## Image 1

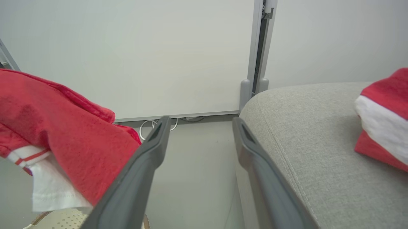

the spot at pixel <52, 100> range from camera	0.166 m.
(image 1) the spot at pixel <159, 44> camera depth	0.582 m.
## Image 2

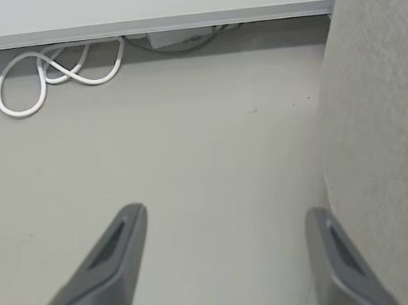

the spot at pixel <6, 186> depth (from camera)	0.511 m.
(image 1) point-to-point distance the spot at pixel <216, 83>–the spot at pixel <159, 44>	0.274 m.
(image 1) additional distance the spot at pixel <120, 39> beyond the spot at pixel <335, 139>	0.349 m.
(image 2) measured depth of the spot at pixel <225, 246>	0.411 m.
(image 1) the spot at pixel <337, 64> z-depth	0.635 m.
